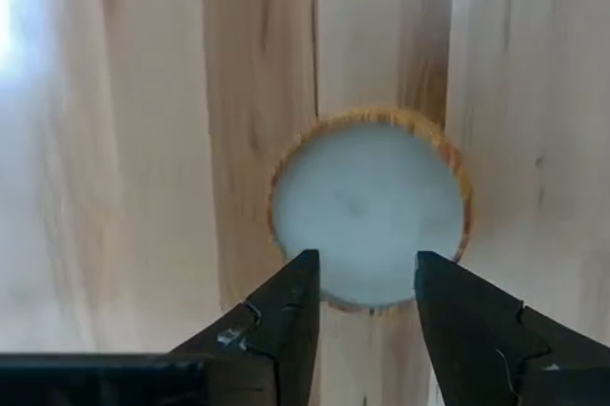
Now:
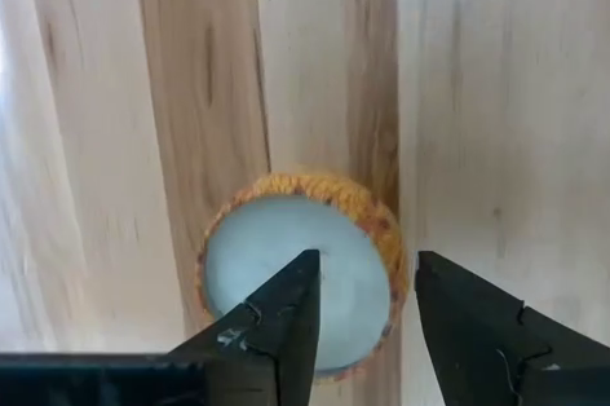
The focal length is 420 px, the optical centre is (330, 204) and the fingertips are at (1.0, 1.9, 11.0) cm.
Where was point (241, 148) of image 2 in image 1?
[291, 92]
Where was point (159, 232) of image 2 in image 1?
[202, 179]
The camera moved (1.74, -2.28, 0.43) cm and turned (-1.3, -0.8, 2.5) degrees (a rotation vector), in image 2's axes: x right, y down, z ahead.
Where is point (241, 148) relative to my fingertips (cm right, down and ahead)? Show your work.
Same point in image 1: (291, 92)
Lens distortion: small
With the camera's turn undone = (291, 92) rotated by (1.3, 0.8, -2.5) degrees = (292, 84)
Parallax in y = 84 - 148 = -64 px
Pixels from centre = 84 - 204 = -120 px
Depth = (focal length · move down - pixels from centre · move ahead) / parallax = (420 · (-2.28) - (-120) · 0.43) / (-64) = (-957.6 - (-51.6)) / (-64) = -906 / (-64) = 14.2 cm
Right of the camera = (x - centre x) · depth / focal length = (241 - 330) · 14.2 / 420 = -3.0 cm
Down from the camera = (y - centre y) · depth / focal length = (148 - 204) · 14.2 / 420 = -1.9 cm
From the fingertips = (right, down, depth) - fingertips = (-3.0, -1.9, 14.2) - (1.0, 1.9, 11.0) = (-4.0, -3.8, 3.2) cm
Between the fingers? no
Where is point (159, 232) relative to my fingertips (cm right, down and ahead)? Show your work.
Same point in image 1: (202, 179)
Lens distortion: small
With the camera's turn undone = (202, 179) rotated by (1.3, 0.8, -2.5) degrees = (207, 175)
Parallax in y = 175 - 232 = -57 px
Pixels from centre = 175 - 204 = -29 px
Depth = (focal length · move down - pixels from centre · move ahead) / parallax = (420 · (-2.28) - (-29) · 0.43) / (-57) = (-957.6 - (-12.47)) / (-57) = -945.13 / (-57) = 16.6 cm
Right of the camera = (x - centre x) · depth / focal length = (159 - 330) · 16.6 / 420 = -6.8 cm
Down from the camera = (y - centre y) · depth / focal length = (232 - 204) · 16.6 / 420 = 1.1 cm
From the fingertips = (right, down, depth) - fingertips = (-6.8, 1.1, 16.6) - (1.0, 1.9, 11.0) = (-7.8, -0.8, 5.6) cm
Between the fingers? no
